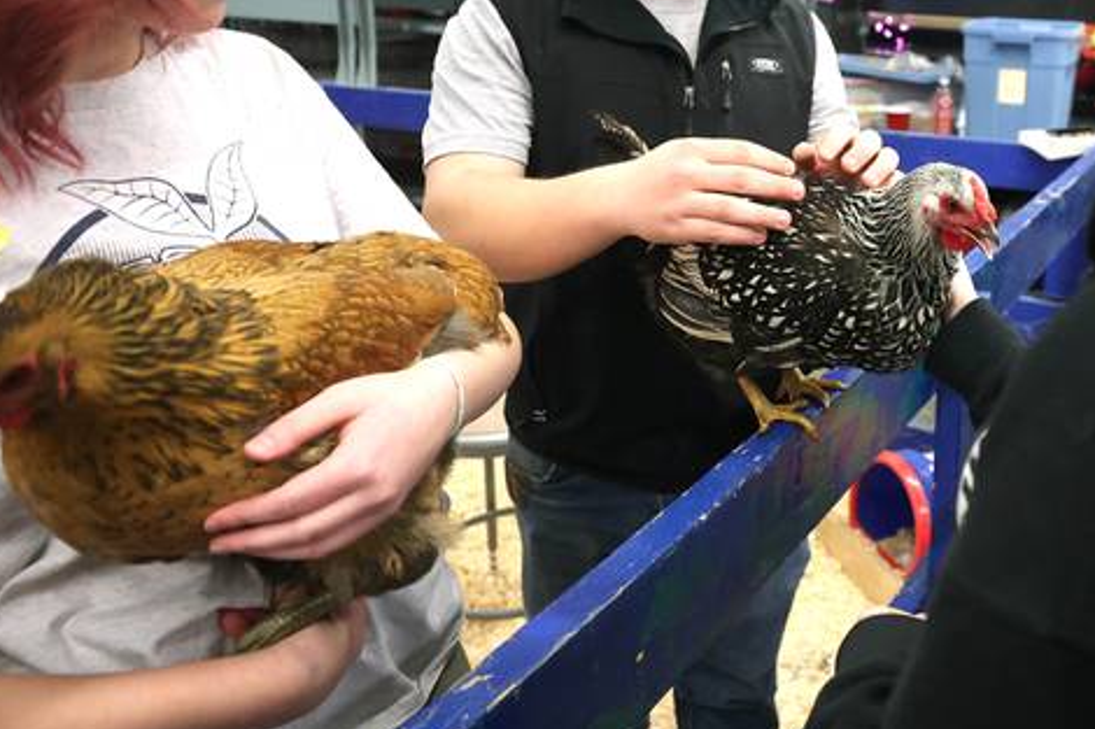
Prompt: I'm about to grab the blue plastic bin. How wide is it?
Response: ~0.39 m

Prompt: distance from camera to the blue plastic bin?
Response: ~3.14 m

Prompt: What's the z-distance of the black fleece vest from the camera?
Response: ~1.35 m

